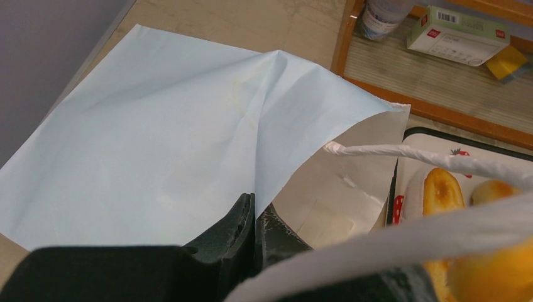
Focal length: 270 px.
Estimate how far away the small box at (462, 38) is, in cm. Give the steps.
Real size ≈ 11.9 cm
Endpoints: (415, 25), (502, 49)
Apparent size = sqrt((502 - 415)^2 + (49 - 25)^2) = 90 px
Depth = focal length * real size / apparent size = 270 * 11.9 / 90 = 35.7 cm
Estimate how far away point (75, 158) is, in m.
0.254
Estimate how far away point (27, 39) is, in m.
0.314
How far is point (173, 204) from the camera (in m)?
0.230
